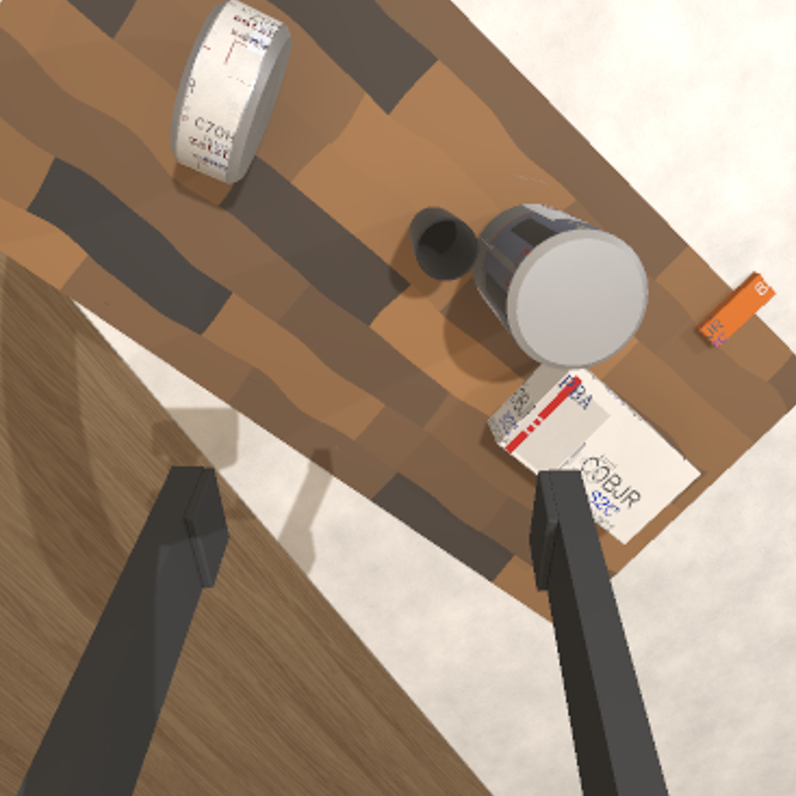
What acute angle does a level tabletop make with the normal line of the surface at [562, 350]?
~89 degrees.

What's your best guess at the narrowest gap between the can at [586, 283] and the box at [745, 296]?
~9.6 centimeters.

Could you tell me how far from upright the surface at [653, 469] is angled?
~90 degrees.

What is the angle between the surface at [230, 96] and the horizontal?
~1 degree.

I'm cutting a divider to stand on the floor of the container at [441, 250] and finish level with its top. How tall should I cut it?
~5.9 centimeters.

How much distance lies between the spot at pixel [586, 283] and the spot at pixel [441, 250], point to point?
~12.3 centimeters.

